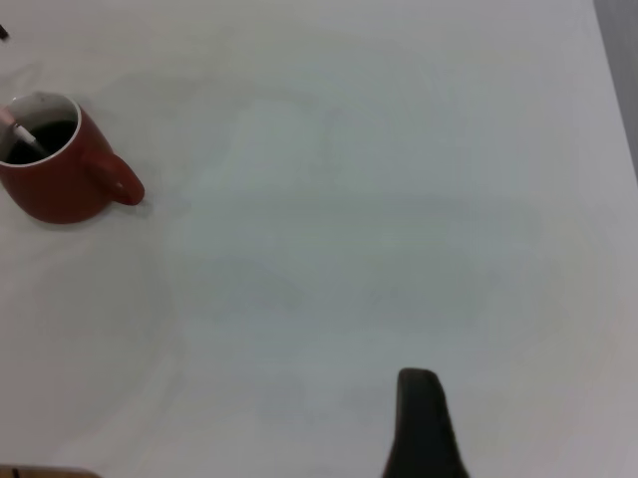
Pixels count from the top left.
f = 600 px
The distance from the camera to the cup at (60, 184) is 501 mm.
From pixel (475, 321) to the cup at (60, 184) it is 359 mm.
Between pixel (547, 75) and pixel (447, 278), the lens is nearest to pixel (447, 278).
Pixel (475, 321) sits 502 mm from the camera.
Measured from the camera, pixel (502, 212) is 555 mm away.
